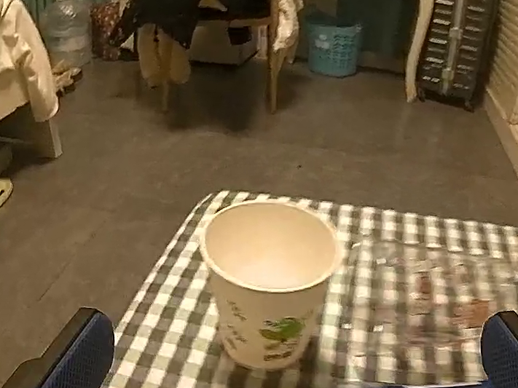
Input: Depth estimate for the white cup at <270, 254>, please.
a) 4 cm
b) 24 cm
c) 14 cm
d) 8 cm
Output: b
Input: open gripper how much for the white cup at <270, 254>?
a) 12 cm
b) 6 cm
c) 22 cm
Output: b
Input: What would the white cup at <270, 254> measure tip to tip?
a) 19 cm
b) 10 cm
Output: b
